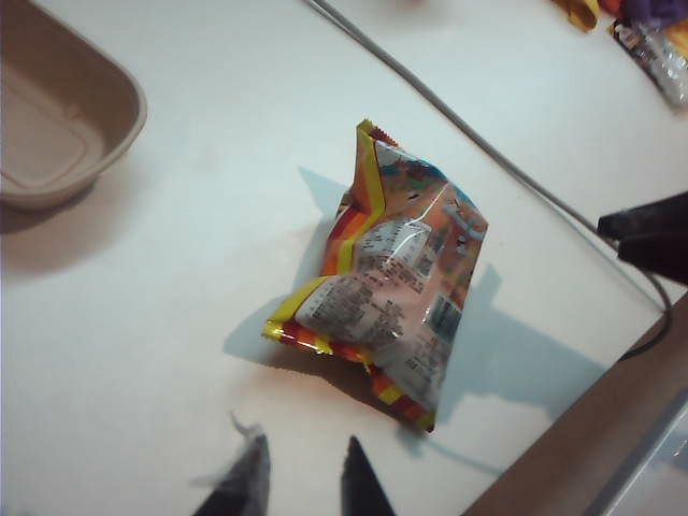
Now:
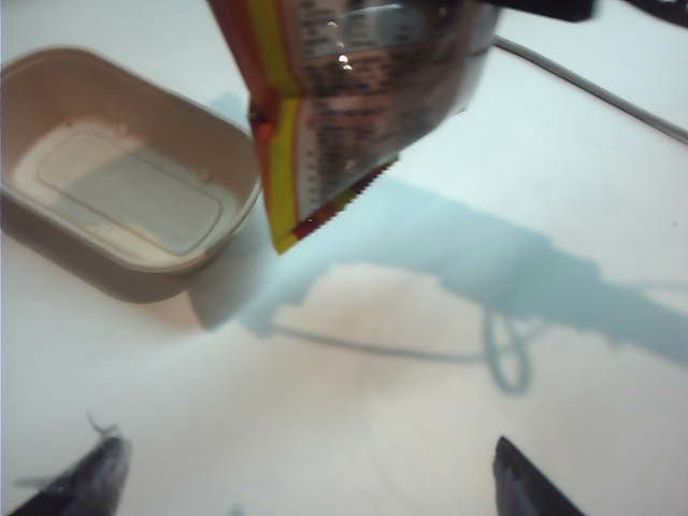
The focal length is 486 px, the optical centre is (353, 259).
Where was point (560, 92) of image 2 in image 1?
[429, 112]
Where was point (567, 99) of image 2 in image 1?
[433, 119]
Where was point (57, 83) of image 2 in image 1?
out of view
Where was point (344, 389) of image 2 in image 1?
[198, 347]
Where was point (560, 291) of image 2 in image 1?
hidden
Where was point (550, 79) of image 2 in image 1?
[422, 98]
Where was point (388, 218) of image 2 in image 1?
[263, 192]
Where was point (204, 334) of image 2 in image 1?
[50, 276]
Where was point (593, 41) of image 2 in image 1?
[461, 74]
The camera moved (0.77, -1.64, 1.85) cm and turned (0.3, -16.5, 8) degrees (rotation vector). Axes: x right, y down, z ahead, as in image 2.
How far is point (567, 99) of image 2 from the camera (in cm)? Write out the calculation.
In image 1: (433, 119)
Lens distortion: small
With the camera's turn undone = (433, 119) rotated by (-0.3, 16.5, -8) degrees = (565, 88)
Shift in y = 88 - 99 = -11 px
Pixels from centre = 88 - 259 = -171 px
Depth = (focal length * move down - pixels from centre * move ahead) / shift = (486 * (-1.64) - (-171) * 1.85) / (-11) = (-797.04 - (-316.35)) / (-11) = -480.69 / (-11) = 43.7 cm
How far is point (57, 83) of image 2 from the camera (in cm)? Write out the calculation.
In image 1: out of view, so can't triangulate
Depth ~ 33.3 cm
